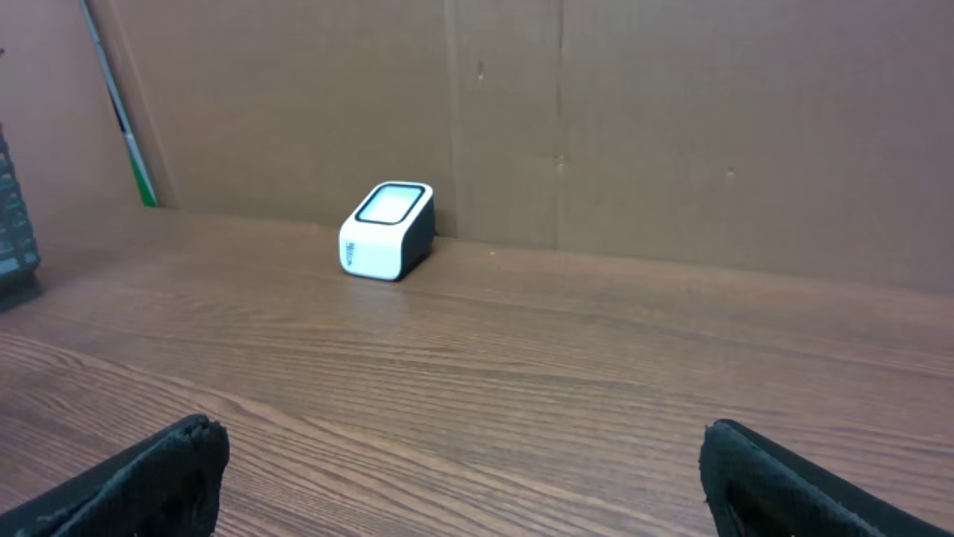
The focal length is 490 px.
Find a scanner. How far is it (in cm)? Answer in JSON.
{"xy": [385, 230], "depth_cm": 57.5}
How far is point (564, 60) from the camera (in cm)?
55.5
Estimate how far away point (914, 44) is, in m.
0.434
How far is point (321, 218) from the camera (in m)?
0.813
